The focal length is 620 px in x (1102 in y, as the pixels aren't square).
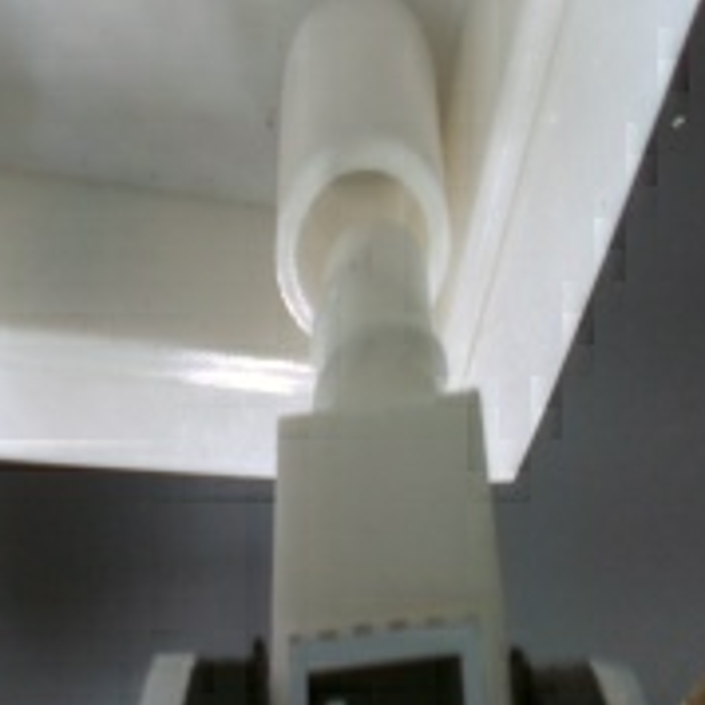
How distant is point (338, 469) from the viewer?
77 mm

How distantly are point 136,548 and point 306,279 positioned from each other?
140 mm

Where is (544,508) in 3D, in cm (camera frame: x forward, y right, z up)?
(22.1, 6.8, -3.1)

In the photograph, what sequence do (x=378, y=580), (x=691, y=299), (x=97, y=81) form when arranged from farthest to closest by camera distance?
(x=691, y=299), (x=97, y=81), (x=378, y=580)

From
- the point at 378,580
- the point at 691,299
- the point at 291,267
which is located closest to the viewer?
the point at 378,580

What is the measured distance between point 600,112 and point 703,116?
5.7cm

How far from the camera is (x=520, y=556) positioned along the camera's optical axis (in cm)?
23.5

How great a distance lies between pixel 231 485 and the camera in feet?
0.672

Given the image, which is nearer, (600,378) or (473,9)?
(473,9)

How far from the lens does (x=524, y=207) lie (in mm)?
115

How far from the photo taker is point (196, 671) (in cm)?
8.1

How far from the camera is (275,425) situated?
140mm

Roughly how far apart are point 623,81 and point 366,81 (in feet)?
0.140

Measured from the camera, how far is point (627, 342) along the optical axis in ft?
0.596

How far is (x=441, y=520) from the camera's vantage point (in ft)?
0.245

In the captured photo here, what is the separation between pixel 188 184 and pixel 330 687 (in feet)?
0.291

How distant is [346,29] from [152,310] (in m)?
0.051

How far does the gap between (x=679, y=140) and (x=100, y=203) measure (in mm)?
133

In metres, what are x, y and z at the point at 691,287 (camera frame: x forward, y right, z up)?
(0.173, 0.092, 0.010)

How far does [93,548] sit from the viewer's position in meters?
0.218

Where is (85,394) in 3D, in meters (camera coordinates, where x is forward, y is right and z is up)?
(0.132, -0.056, -0.005)

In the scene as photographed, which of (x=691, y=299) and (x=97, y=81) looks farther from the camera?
(x=691, y=299)
